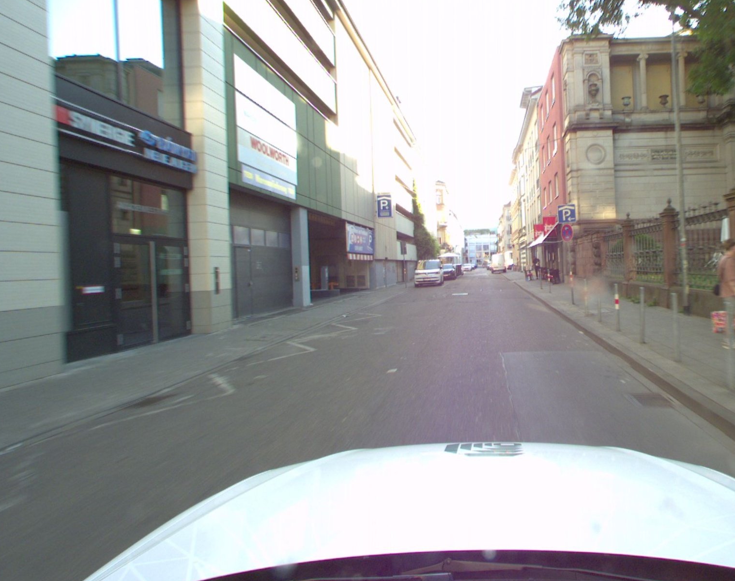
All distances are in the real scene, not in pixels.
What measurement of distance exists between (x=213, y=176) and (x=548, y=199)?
2351cm

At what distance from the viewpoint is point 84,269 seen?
1015 centimetres

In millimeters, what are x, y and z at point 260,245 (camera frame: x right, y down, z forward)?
(-3438, -1547, 17279)

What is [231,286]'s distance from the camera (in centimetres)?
1391

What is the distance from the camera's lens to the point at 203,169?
42.1ft

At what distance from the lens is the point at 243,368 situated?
339 inches

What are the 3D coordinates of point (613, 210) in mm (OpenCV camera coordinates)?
(12476, -3984, 21643)

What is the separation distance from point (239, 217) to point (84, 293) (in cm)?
665

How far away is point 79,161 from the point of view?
9.84 metres

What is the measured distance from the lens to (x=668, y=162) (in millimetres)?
21408

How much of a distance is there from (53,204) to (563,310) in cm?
1130

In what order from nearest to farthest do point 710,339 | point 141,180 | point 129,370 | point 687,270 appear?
point 710,339 → point 129,370 → point 687,270 → point 141,180

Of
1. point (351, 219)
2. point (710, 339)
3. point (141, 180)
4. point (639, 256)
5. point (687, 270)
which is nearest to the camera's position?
point (710, 339)

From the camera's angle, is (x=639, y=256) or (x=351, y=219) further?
(x=351, y=219)

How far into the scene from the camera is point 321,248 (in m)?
32.5

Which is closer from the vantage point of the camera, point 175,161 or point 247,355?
point 247,355

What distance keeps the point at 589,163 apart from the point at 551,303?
10.9 metres

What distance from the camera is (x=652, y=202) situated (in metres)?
21.7

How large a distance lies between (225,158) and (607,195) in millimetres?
17760

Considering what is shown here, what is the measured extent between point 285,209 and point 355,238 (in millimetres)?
8214

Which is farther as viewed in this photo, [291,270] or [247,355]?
[291,270]

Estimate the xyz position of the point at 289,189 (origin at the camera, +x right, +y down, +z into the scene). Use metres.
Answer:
(-2.69, -3.73, 18.43)

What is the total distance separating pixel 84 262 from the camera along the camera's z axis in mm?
10035
